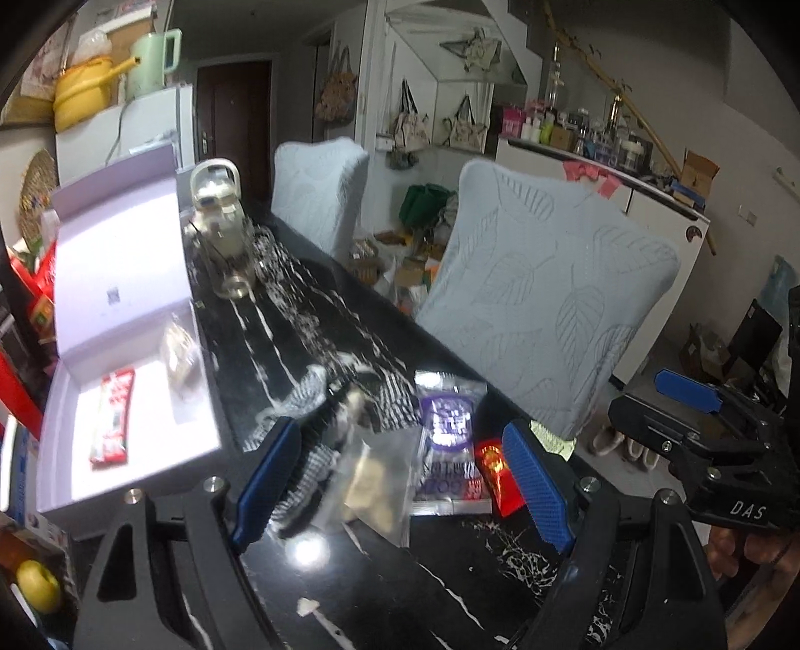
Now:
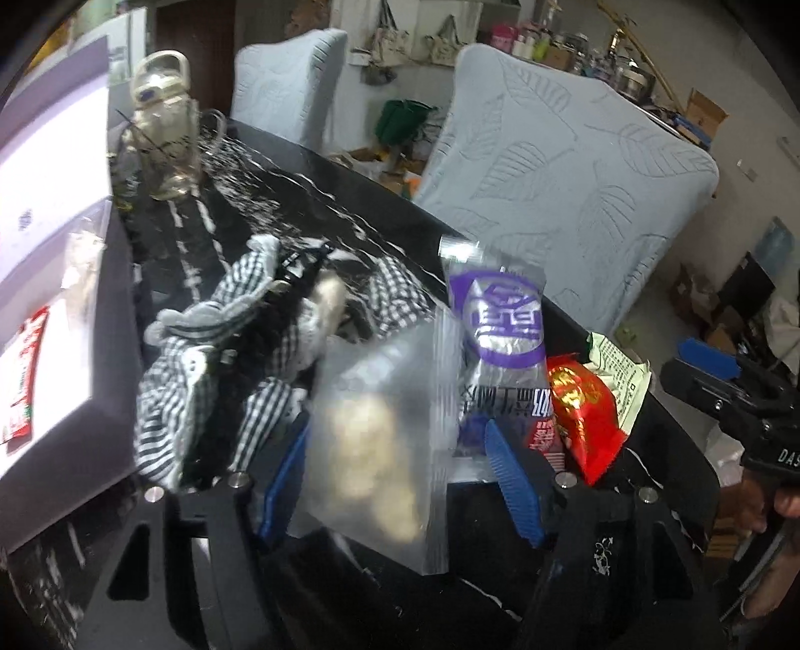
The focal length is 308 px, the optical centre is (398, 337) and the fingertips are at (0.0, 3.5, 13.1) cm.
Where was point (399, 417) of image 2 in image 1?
[389, 472]
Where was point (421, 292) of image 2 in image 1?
[409, 401]
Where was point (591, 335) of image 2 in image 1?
[530, 423]
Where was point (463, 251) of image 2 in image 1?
[431, 380]
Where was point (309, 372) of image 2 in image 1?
[341, 442]
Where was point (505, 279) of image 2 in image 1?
[452, 399]
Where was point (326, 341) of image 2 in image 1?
[351, 427]
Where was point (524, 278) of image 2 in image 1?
[467, 395]
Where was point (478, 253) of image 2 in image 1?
[440, 381]
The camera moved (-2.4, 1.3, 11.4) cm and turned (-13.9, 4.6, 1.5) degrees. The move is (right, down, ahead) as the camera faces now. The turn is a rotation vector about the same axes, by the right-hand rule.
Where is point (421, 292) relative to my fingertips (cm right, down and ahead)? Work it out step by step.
In image 1: (409, 401)
Lens distortion: small
Without the rotation = (409, 401) rotated by (13.9, -4.6, -1.5) degrees = (385, 325)
Shift in x = 385 − 421 = -36 px
Pixels from centre = 385 − 398 = -13 px
Depth = (focal length × move right − pixels from centre × move ahead) / shift = (308 × (-2.4) − (-13) × 11.4) / (-36) = (-739.2 − (-148.2)) / (-36) = -591 / (-36) = 16.4 cm
Right of the camera = (x − centre x) × depth / focal length = (421 − 398) × 16.4 / 308 = 1.2 cm
Down from the camera = (y − centre y) × depth / focal length = (292 − 337) × 16.4 / 308 = -2.4 cm
From the fingertips = (right, down, depth) − fingertips = (1.2, -2.4, 16.4) − (0.0, 3.5, 13.1) = (1.2, -5.9, 3.3) cm
Is that point where the fingertips would close? no
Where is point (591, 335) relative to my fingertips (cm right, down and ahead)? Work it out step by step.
In image 1: (530, 423)
Lens distortion: too large to triangulate
Estimated depth ≈ 18.2 cm
Right of the camera ≈ 13.3 cm
Down from the camera ≈ -0.2 cm
From the fingertips = (right, down, depth) − fingertips = (13.3, -0.2, 18.2) − (0.0, 3.5, 13.1) = (13.3, -3.7, 5.1) cm
Is that point where the fingertips would close? no
